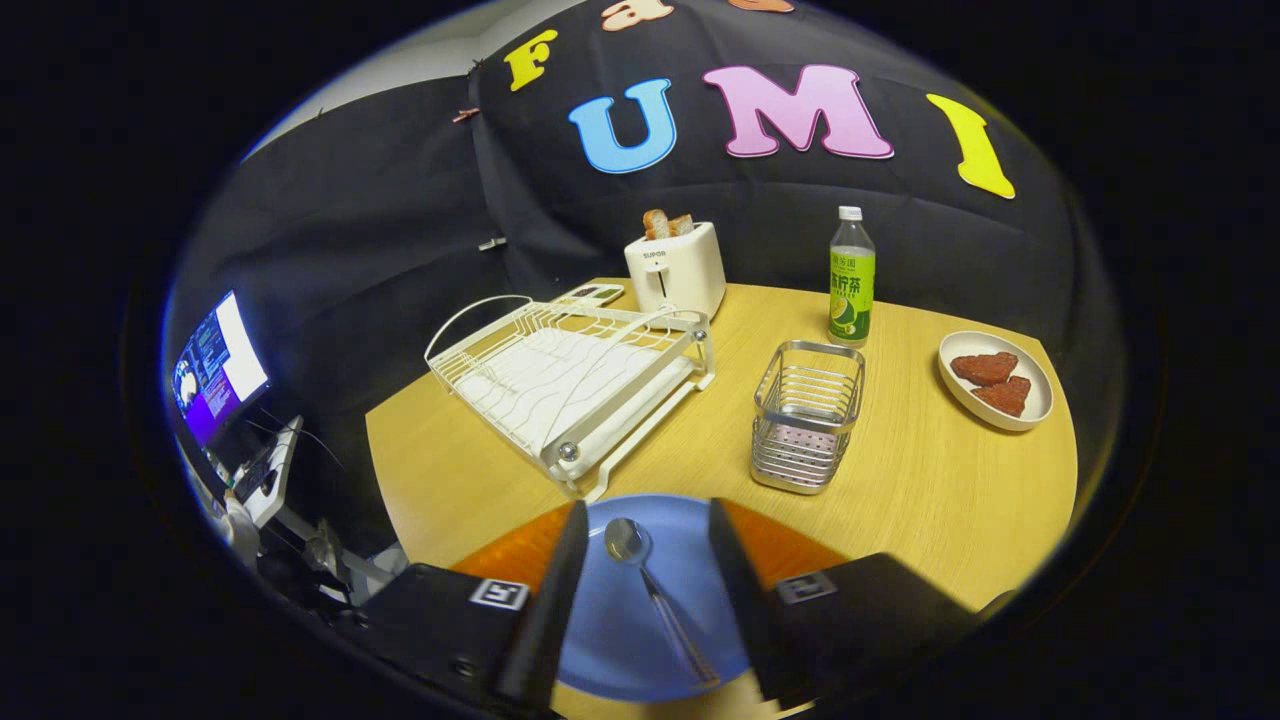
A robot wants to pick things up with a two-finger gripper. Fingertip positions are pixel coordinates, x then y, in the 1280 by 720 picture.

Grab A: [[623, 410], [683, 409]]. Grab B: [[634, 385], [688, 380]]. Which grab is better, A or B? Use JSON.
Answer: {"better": "B", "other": "off_balance"}

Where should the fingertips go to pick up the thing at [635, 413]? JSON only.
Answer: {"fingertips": [[616, 369], [687, 383]]}

